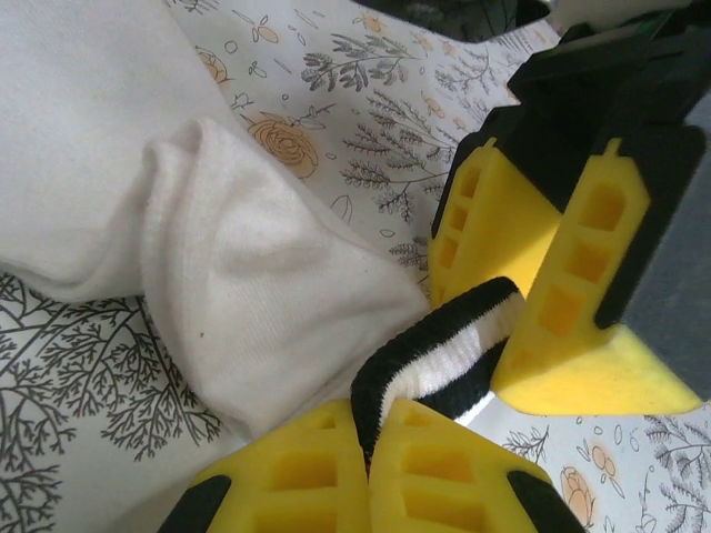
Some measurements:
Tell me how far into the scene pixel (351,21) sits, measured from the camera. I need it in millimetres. approx. 235mm
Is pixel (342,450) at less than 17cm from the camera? yes
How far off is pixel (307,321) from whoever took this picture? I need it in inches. approx. 4.3in
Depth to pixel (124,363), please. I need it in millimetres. approx. 92mm
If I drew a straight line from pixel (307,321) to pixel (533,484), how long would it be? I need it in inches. approx. 2.5in
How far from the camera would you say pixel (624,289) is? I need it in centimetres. approx. 7.9cm
